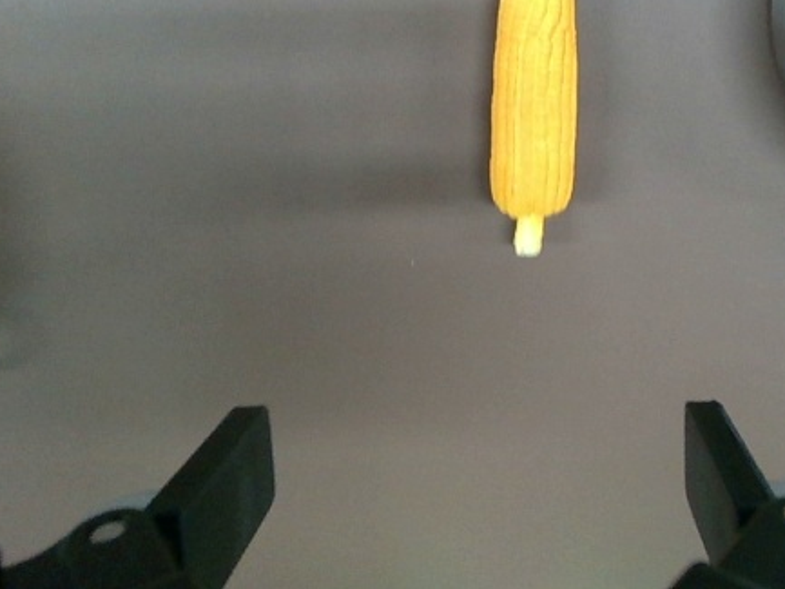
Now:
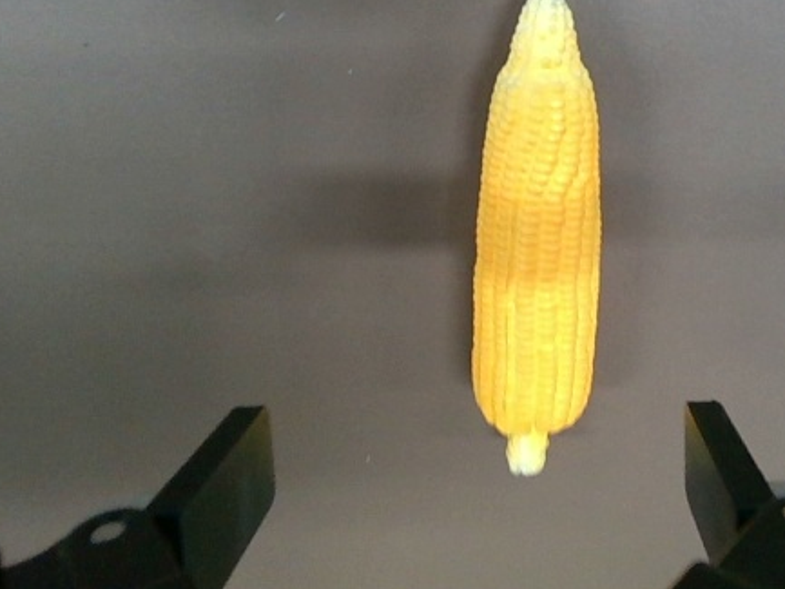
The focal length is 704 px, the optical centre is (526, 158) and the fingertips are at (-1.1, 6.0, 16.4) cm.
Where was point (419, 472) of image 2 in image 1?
[450, 272]
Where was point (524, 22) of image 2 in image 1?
out of view
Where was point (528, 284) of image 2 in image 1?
[528, 98]
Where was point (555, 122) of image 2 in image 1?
out of view
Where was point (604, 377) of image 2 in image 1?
[582, 191]
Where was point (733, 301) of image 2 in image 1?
[673, 135]
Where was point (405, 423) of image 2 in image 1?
[440, 232]
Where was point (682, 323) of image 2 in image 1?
[637, 151]
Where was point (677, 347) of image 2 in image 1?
[634, 170]
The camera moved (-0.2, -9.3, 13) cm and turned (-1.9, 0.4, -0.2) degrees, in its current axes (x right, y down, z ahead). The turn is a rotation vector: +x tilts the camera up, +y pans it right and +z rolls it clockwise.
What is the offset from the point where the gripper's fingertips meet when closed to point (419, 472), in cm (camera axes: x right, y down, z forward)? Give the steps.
Match in image 1: (450, 272)
Lens distortion: small
Without the rotation = (450, 272) rotated by (1.9, -0.4, 0.2) degrees = (445, 248)
Parallax in y = 248 − 472 = -224 px
Pixels from centre = 248 − 158 = 90 px
Depth = (focal length × move down − pixels from centre × move ahead) / parallax = (704 × (-9.3) − 90 × 13) / (-224) = (-6547.2 − 1170) / (-224) = -7717.2 / (-224) = 34.5 cm
Right of the camera = (x − centre x) × depth / focal length = (419 − 526) × 34.5 / 704 = -5.2 cm
Down from the camera = (y − centre y) × depth / focal length = (472 − 158) × 34.5 / 704 = 15.4 cm
From the fingertips = (right, down, depth) − fingertips = (-5.2, 15.4, 34.5) − (-1.1, 6.0, 16.4) = (-4.1, 9.4, 18.1) cm
Would the fingertips close on that exact spot? no
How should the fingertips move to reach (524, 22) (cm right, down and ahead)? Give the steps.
Match in image 1: out of view, so can't triangulate
Estimated depth ≈ 25.0 cm
Right of the camera = (x − centre x) × depth / focal length = (524 − 526) × 25.0 / 704 = -0.1 cm
Down from the camera = (y − centre y) × depth / focal length = (22 − 158) × 25.0 / 704 = -4.8 cm
From the fingertips = (right, down, depth) − fingertips = (-0.1, -4.8, 25.0) − (-1.1, 6.0, 16.4) = (1.0, -10.8, 8.6) cm
Would the fingertips close on that exact spot? no
